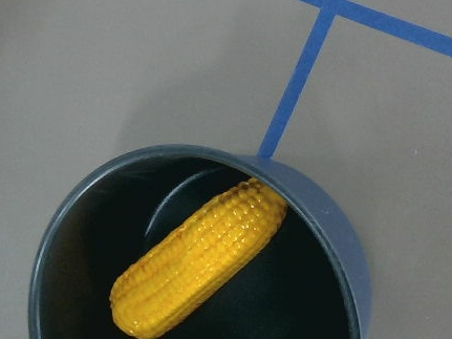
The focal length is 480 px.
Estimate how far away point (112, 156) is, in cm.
33.8
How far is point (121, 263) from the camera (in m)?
0.308
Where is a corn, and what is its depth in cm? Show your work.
Location: (159, 291)
Edge pixels: (174, 231), (220, 286)
Apparent span = √((220 - 174)² + (286 - 231)²) = 72 px
Actual span ≈ 4.2 cm
Distance from the camera = focal length · actual span / apparent span = 480 · 4.2 / 72 = 28.0 cm
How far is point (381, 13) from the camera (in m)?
0.283
